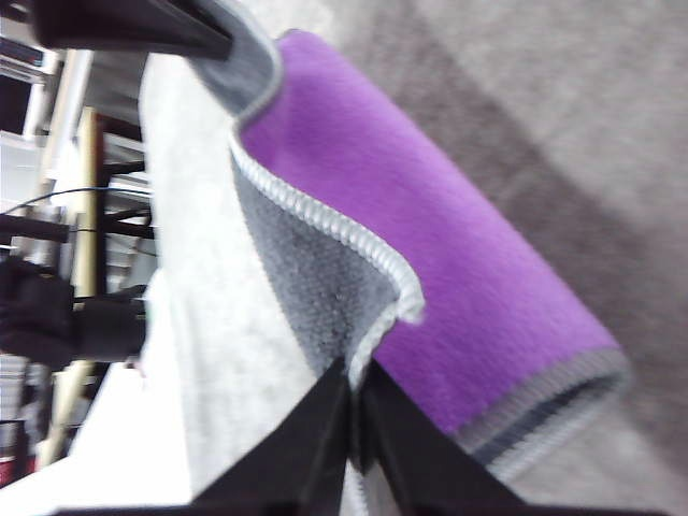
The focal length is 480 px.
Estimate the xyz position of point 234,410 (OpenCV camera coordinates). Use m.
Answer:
(-0.075, 0.097, 0.309)

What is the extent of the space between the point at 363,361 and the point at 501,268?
5.3cm

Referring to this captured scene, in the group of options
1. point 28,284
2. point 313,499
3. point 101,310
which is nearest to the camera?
point 313,499

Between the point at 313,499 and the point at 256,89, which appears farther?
the point at 256,89

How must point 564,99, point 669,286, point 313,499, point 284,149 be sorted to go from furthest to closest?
point 284,149, point 564,99, point 669,286, point 313,499

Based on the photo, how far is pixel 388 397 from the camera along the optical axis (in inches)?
3.95

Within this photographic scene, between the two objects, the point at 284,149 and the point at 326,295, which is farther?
the point at 284,149

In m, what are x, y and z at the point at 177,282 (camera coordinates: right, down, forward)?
(-0.157, 0.023, 0.437)

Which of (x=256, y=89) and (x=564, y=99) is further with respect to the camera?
(x=256, y=89)

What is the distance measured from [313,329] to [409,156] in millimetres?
72

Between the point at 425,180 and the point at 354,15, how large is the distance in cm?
14.7

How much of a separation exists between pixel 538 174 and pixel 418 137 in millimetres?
45

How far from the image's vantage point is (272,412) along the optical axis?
0.272m

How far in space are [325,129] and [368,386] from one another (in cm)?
11.5

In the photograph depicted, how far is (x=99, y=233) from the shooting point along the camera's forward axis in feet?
3.190

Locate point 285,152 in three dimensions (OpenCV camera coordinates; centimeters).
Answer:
(-2.7, -4.1, 19.0)

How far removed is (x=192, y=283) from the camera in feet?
1.326

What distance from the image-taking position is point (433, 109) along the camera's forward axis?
201 millimetres

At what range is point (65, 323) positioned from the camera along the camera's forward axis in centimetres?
43.9

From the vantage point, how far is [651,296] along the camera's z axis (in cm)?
12.4

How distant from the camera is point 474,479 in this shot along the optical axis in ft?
0.236

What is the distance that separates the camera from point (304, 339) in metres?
0.140

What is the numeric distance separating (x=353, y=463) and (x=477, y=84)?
0.141 meters
